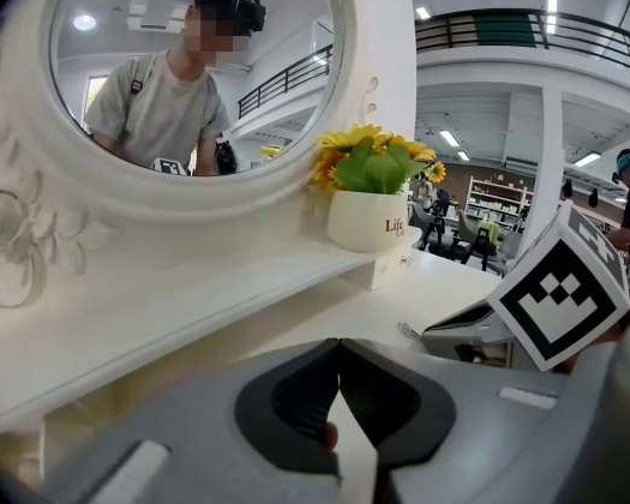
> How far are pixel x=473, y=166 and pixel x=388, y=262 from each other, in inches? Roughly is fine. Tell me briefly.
About 240 inches apart.
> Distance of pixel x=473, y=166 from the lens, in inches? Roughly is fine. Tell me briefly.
Roughly 147 inches.
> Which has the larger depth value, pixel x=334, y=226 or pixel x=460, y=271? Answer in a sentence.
Pixel x=460, y=271 lies farther out.
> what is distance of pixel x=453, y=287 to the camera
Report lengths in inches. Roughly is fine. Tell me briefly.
Looks like 12 inches.
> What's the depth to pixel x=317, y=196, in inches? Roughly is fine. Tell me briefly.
Roughly 12 inches from the viewpoint.
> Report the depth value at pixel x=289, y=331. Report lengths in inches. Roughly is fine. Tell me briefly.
Close to 9 inches.
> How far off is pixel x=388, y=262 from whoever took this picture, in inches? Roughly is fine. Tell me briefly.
Close to 12 inches.
